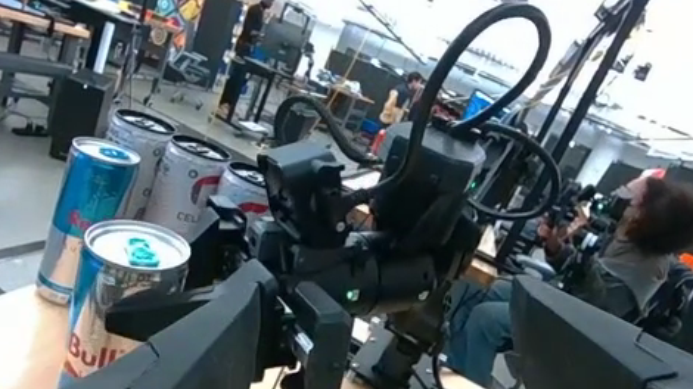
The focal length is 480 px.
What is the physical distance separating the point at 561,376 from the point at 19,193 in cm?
305.4

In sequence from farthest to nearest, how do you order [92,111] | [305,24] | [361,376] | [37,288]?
[305,24]
[92,111]
[361,376]
[37,288]

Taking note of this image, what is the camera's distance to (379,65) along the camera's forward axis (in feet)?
18.636

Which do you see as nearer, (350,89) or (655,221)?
(655,221)

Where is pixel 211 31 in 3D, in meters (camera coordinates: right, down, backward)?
(-1.567, -1.880, -5.576)

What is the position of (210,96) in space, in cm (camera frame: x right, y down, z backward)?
(-168.3, -120.1, -589.4)

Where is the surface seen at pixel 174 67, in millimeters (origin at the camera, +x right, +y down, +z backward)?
(-2011, -1486, -5592)

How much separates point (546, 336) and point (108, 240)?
8.81 inches

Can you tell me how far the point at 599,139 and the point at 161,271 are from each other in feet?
18.633

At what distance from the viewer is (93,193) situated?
14.21 inches

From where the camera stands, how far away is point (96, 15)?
3598mm

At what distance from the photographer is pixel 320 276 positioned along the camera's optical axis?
0.279 m

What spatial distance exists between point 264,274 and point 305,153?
80mm

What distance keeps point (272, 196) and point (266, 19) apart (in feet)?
18.049

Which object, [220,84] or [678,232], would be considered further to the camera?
[220,84]

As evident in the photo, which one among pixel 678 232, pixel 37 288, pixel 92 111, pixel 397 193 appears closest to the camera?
pixel 397 193

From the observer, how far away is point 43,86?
3.568m

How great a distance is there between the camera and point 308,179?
26.4cm

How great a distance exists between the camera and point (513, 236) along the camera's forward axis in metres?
1.768

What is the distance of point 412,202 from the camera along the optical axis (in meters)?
0.298

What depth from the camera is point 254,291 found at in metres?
0.100

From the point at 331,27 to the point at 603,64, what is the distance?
444.5cm
